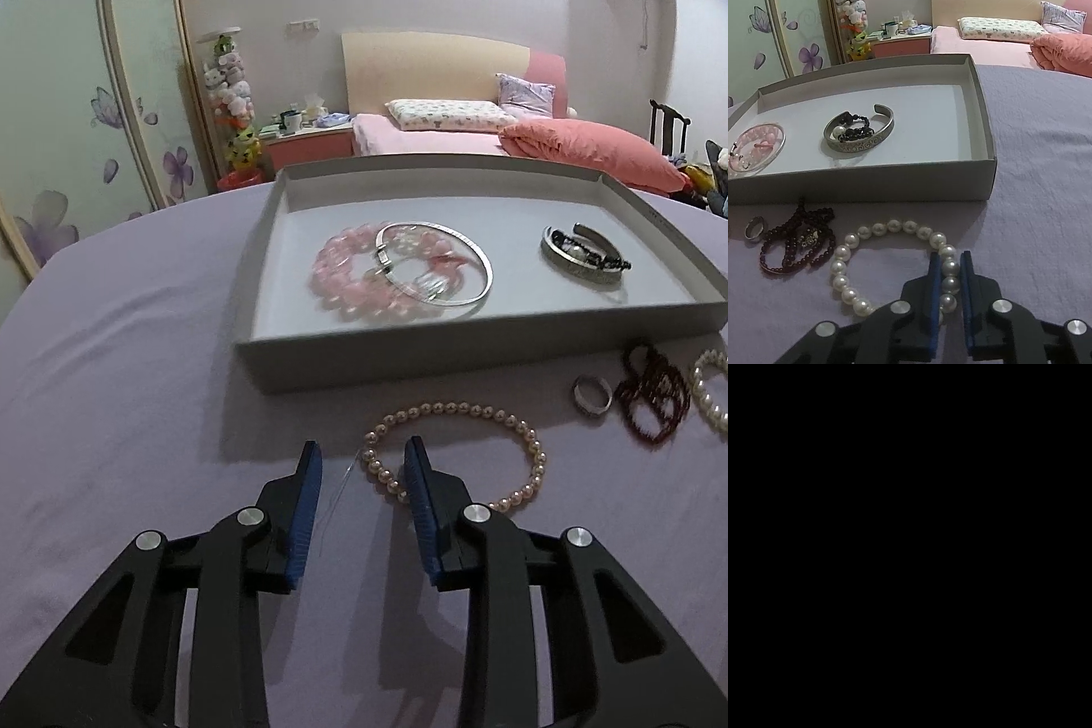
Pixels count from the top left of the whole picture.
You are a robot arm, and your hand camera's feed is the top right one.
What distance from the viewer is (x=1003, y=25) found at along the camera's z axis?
1425 millimetres

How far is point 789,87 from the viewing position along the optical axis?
31.6cm

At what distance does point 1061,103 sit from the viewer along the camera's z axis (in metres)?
0.230

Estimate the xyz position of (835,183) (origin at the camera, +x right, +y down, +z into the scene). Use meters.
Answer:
(-0.046, 0.000, 0.147)

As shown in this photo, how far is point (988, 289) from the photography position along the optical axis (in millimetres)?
81

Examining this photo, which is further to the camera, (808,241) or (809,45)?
(809,45)

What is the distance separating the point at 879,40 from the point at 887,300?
197.7 cm

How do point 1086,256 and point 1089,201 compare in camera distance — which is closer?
point 1086,256

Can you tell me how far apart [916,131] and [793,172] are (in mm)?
112

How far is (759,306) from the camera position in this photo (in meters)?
0.120

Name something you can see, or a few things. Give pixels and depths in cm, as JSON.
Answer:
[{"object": "white pearls", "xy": [888, 260], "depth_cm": 13.3}]

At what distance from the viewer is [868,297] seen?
4.66 inches

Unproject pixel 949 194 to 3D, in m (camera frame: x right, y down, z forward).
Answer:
(0.024, 0.008, 0.147)

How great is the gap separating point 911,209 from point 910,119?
106 millimetres

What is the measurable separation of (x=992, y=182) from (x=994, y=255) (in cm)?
4.2

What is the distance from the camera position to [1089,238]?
11.8 cm

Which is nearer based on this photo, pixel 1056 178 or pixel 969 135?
pixel 1056 178

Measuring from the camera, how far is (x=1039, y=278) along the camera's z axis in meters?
0.109
